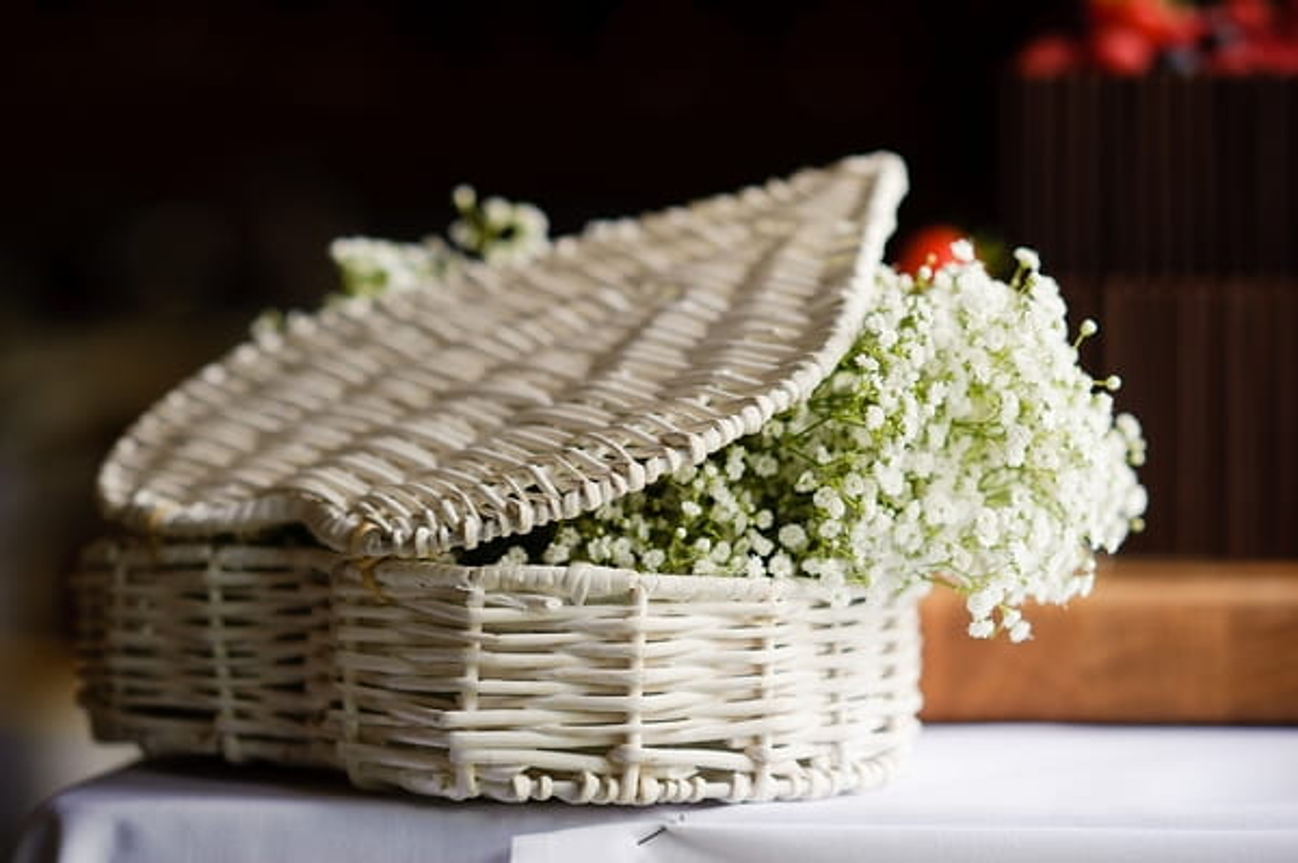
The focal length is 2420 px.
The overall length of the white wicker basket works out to 26.4 cm.
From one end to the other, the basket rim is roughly 24.7 cm.
